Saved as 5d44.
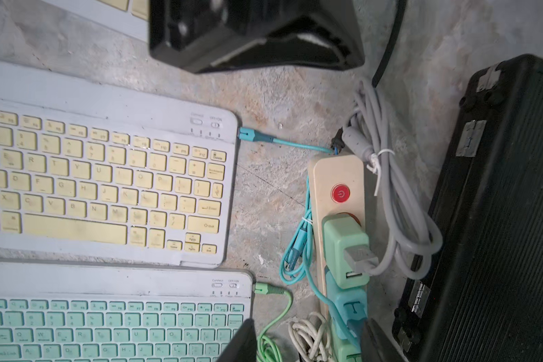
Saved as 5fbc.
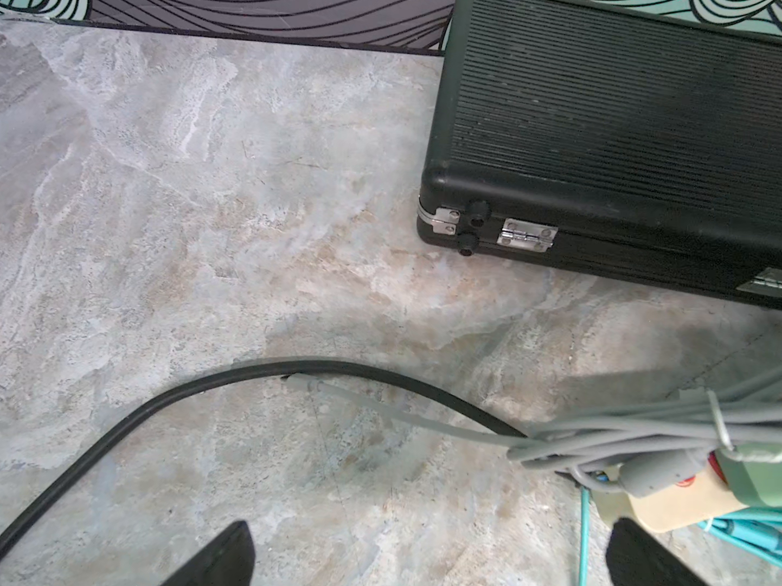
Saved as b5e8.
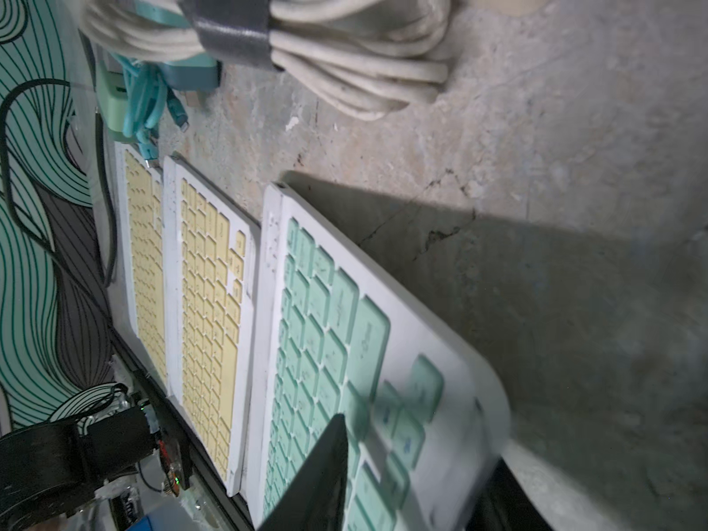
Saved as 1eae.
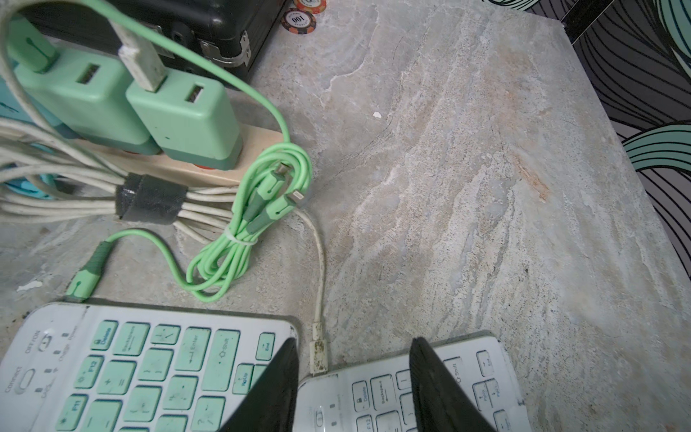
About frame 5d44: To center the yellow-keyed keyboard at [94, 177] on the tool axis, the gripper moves 7.6 inches left and 0.5 inches up.
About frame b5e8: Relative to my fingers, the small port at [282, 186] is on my left.
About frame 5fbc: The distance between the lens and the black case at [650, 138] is 9.1 inches.
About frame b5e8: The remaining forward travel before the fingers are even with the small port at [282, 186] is 3.4 inches.
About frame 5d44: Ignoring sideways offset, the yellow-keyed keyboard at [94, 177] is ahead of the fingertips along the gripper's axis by 5.2 inches.
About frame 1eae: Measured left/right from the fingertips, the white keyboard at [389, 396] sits 0.9 inches right.
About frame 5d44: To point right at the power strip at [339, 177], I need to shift 1.2 inches right and 0.5 inches up.
